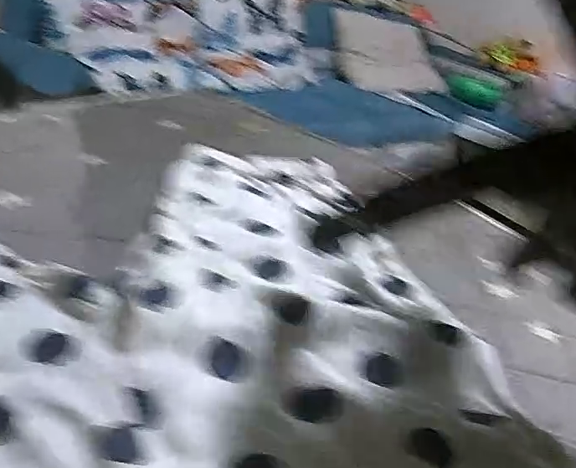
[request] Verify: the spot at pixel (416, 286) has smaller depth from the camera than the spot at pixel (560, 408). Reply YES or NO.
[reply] NO
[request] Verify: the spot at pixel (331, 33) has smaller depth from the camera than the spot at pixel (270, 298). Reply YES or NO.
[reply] NO
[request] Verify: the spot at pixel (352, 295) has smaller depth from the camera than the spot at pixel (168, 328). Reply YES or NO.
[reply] NO
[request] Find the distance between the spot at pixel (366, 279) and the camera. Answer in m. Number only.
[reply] 0.37
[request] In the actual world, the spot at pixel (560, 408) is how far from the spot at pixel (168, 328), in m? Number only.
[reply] 0.20
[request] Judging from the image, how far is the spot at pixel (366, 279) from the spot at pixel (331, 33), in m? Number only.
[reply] 2.67
